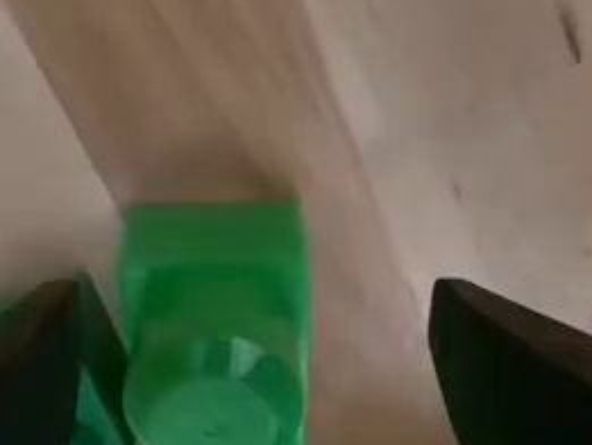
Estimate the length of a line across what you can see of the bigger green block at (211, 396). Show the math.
True size ≈ 2.7 cm
Endpoints: (123, 396), (305, 396)
Size in the image = 305 − 123 = 182 px
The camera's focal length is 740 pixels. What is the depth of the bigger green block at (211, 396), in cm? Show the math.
Distance = focal length × true size / size in the image = 740 × 2.7 / 182 = 11.0 cm
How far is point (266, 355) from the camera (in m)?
0.11
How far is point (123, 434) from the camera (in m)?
0.14
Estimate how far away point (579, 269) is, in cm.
13.5
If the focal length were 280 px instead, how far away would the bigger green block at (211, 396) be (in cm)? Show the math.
Distance = focal length × true size / size in the image = 280 × 2.7 / 182 = 4.2 cm
